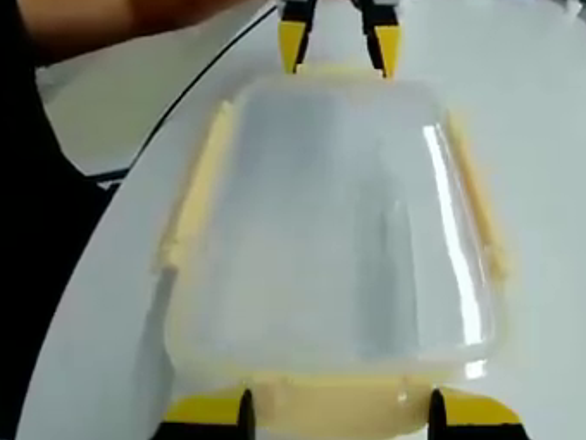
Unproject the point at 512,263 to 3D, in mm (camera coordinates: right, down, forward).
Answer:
(169, 33, 243)

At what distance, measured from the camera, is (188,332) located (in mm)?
203

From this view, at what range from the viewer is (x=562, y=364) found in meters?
0.184

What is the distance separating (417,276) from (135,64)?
2.937m

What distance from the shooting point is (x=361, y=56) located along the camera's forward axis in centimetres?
48.6

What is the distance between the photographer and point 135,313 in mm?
228

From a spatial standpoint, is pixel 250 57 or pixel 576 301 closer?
pixel 576 301

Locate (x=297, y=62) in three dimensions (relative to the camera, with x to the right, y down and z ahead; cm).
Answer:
(0.1, -11.3, 24.5)

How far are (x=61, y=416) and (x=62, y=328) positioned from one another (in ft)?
0.215

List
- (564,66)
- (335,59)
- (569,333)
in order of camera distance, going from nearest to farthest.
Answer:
1. (569,333)
2. (335,59)
3. (564,66)

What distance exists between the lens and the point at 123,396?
189 mm

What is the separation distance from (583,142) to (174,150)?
497mm

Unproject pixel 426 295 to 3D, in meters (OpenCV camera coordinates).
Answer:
(0.081, 0.046, 0.208)

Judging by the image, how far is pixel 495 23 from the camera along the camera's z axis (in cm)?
68.9

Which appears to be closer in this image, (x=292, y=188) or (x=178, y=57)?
(x=292, y=188)

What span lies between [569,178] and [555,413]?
26.4 centimetres

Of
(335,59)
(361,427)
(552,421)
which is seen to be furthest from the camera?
(335,59)

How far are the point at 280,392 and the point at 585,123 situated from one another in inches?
21.80

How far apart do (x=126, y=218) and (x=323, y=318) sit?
18.9 centimetres

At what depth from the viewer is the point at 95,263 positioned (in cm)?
25.6

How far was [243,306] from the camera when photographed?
205 millimetres

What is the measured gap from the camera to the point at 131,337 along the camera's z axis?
0.216 meters
